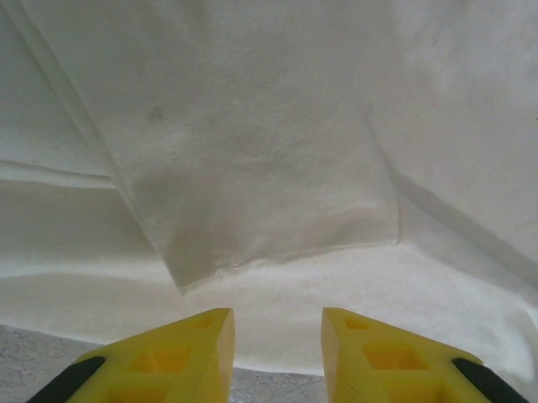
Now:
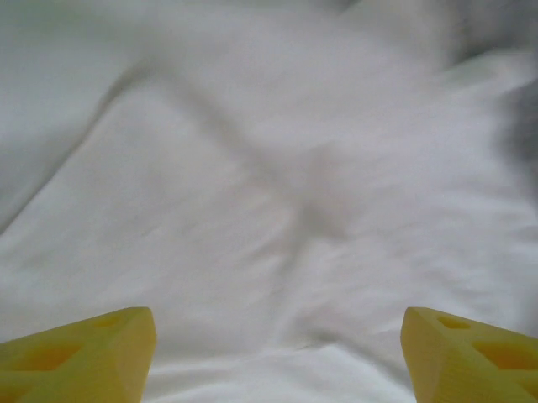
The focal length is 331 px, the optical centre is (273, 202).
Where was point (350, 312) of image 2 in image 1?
[395, 246]
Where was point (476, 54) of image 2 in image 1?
out of view
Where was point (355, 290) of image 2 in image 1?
[405, 211]
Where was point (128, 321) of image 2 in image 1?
on the gripper
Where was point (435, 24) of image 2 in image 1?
out of view
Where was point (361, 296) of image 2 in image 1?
[414, 220]
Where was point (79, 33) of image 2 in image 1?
out of view
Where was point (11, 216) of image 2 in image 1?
out of view
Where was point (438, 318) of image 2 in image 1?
on the gripper
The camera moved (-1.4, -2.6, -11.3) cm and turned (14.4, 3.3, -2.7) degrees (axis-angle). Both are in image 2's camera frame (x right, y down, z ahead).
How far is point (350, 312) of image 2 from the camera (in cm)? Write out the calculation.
Same point in image 1: (395, 246)
Lens distortion: small
Corrected for the turn = (395, 246) rotated by (-14.4, -3.3, 2.7) degrees = (377, 339)
Shift in x = 377 - 350 = 27 px
Pixels from centre = 377 - 273 = 104 px
Depth = (focal length · move right - pixels from centre · move ahead) / shift = (331 · (-1.4) - 104 · (-11.3)) / 27 = (-463.4 - (-1175.2)) / 27 = 711.8 / 27 = 26.4 cm
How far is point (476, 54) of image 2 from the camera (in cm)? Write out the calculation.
Same point in image 1: out of view, so can't triangulate
Estimated depth ≈ 23.1 cm
